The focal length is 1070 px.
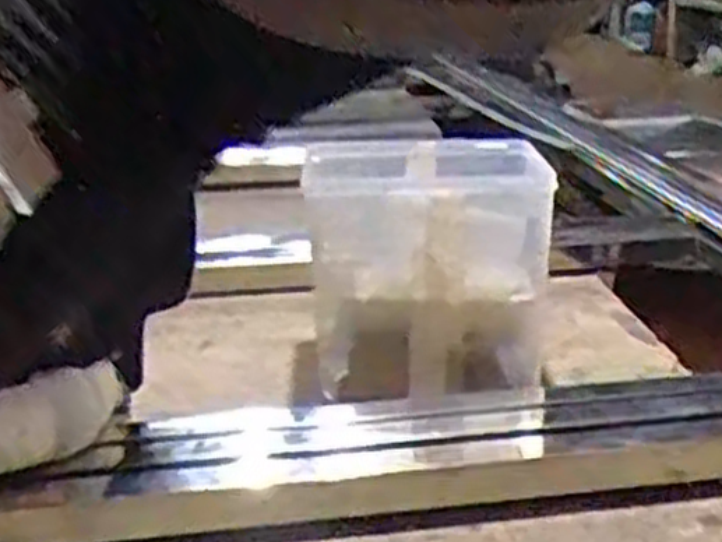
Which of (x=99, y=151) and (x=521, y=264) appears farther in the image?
(x=521, y=264)

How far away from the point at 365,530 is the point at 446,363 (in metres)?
0.185

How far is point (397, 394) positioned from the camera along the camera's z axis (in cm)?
70.9

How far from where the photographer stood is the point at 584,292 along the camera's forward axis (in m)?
0.925

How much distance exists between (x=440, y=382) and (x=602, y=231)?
12.53 inches

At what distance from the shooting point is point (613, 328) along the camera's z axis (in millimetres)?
911

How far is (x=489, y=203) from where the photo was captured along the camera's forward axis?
0.687m

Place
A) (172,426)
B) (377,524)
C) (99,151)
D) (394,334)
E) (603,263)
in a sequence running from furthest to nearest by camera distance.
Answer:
(603,263), (394,334), (172,426), (377,524), (99,151)

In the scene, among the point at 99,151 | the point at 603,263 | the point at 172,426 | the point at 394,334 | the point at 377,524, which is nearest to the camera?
the point at 99,151

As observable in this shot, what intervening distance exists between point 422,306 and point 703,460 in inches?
8.09

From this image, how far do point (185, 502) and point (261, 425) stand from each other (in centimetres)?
11.2

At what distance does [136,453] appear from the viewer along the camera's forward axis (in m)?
0.585

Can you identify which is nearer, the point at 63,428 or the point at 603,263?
the point at 63,428

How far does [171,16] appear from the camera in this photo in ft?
1.261

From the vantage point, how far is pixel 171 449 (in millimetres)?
597

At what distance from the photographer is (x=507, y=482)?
576 millimetres

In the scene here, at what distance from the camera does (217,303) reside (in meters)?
0.856

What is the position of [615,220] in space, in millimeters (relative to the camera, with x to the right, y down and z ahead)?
(234, -47, 973)

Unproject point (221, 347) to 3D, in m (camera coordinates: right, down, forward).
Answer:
(-0.105, 0.057, 0.810)

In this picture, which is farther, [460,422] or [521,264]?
[521,264]

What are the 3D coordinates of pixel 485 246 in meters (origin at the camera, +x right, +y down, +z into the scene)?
(0.080, -0.016, 0.687)

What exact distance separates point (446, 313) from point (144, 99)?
0.372m

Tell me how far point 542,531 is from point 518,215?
0.221m
